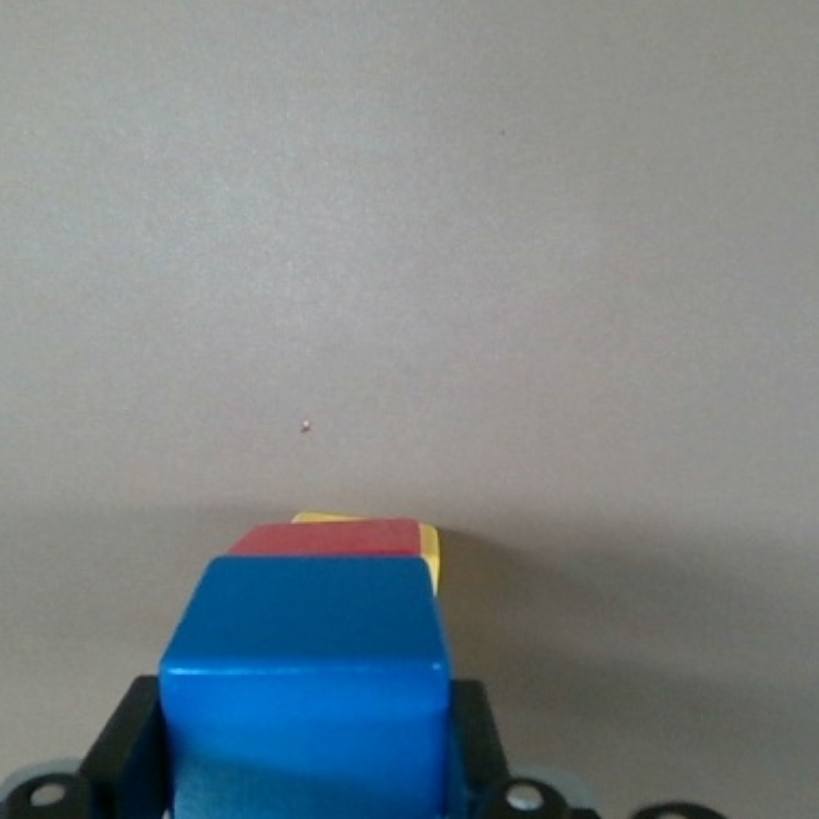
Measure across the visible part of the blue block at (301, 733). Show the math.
Physical size ~ 4.6 cm
Edges: (169, 733), (445, 733)
Apparent size = 445 - 169 = 276 px
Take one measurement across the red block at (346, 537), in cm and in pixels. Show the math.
Physical size ~ 4.9 cm
Edges: (244, 536), (421, 538)
Apparent size = sqrt((421 - 244)**2 + (538 - 536)**2) = 177 px
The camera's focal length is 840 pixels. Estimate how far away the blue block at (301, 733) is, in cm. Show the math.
Depth = focal length * physical size / apparent size = 840 * 4.6 / 276 = 14.0 cm
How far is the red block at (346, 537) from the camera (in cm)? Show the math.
Depth = focal length * physical size / apparent size = 840 * 4.9 / 177 = 23.3 cm
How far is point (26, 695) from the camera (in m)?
0.307
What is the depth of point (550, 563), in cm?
29.3
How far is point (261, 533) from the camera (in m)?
0.236
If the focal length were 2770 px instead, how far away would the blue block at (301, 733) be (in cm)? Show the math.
Depth = focal length * physical size / apparent size = 2770 * 4.6 / 276 = 46.2 cm
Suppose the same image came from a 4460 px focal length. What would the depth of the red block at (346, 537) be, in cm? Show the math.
Depth = focal length * physical size / apparent size = 4460 * 4.9 / 177 = 123.5 cm
